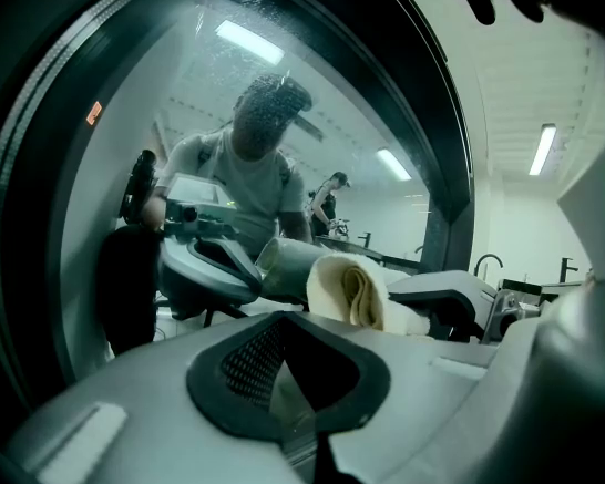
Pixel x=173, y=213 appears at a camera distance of 156 mm.
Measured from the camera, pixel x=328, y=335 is 81 mm away.
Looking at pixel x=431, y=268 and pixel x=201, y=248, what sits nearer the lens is pixel x=201, y=248.
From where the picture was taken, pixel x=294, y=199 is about 596 mm away.
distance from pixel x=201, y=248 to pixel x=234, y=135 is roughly 432 mm
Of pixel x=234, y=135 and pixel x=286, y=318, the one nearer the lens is pixel x=286, y=318.
